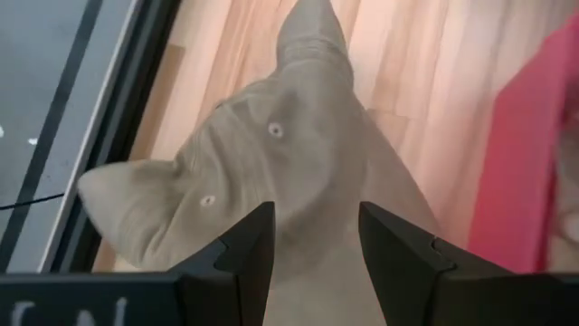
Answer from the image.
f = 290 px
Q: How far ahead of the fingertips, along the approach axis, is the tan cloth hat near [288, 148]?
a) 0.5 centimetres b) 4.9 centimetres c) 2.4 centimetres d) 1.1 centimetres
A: b
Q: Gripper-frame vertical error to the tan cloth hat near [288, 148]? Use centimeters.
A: Up by 1.2 centimetres
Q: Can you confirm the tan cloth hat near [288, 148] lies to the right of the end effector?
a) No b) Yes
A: a
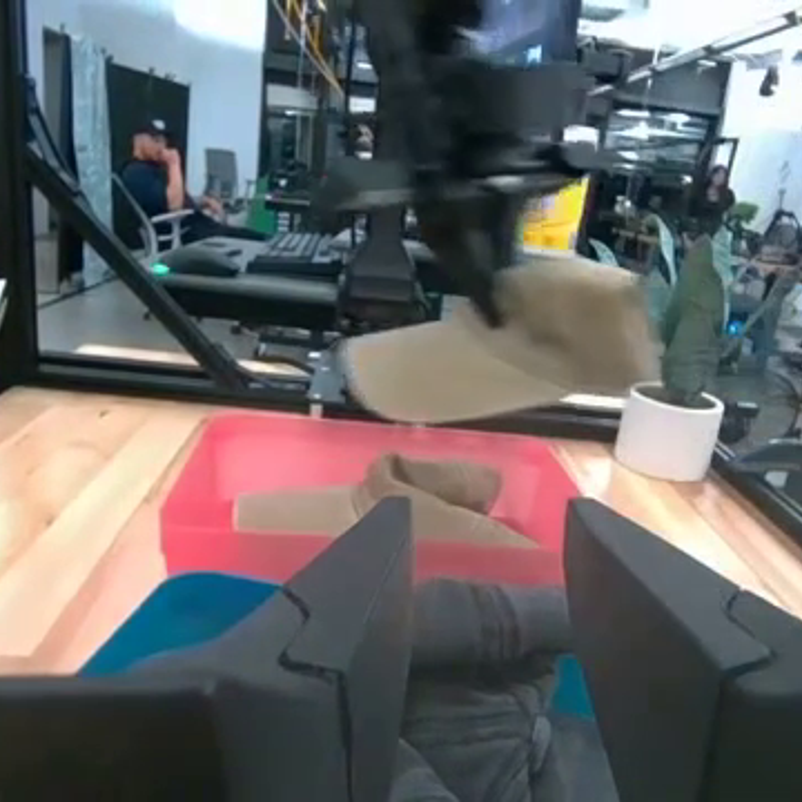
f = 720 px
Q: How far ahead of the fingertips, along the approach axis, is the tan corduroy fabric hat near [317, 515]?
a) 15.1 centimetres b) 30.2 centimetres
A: b
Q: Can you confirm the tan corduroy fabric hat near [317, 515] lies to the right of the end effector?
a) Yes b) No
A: b
